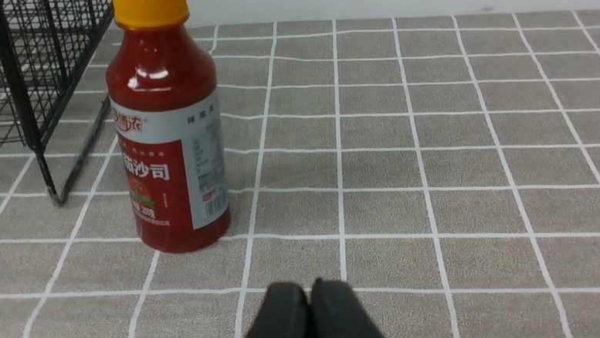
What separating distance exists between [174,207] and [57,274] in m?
0.07

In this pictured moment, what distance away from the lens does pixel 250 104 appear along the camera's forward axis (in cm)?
48.5

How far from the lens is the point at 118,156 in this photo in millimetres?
441

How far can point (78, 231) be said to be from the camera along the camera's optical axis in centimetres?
38.5

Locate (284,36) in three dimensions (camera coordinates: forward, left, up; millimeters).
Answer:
(565, 13, 107)

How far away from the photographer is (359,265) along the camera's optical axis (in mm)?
355

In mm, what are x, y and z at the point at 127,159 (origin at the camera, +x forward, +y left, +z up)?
(342, 84, 5)

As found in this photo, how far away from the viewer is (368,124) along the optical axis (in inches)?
18.11

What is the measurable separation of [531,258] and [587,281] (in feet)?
0.09

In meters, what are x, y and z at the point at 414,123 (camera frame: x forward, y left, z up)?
(0.458, -0.075, 0.030)

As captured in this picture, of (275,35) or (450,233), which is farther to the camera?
(275,35)

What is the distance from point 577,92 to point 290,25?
23.0 cm

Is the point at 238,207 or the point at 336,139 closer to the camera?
the point at 238,207

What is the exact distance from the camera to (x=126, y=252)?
36.9 centimetres

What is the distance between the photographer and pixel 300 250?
366mm

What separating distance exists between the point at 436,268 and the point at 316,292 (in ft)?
0.83

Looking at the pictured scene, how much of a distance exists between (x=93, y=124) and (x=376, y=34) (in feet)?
0.77

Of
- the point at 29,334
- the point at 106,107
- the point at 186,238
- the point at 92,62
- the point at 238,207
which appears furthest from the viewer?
the point at 92,62

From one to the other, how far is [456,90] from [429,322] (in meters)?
0.21

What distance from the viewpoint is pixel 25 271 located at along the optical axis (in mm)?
361

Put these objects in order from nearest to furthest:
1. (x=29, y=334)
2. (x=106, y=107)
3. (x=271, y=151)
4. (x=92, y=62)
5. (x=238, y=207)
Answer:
(x=29, y=334), (x=238, y=207), (x=271, y=151), (x=106, y=107), (x=92, y=62)

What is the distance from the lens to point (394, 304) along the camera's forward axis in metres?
0.33
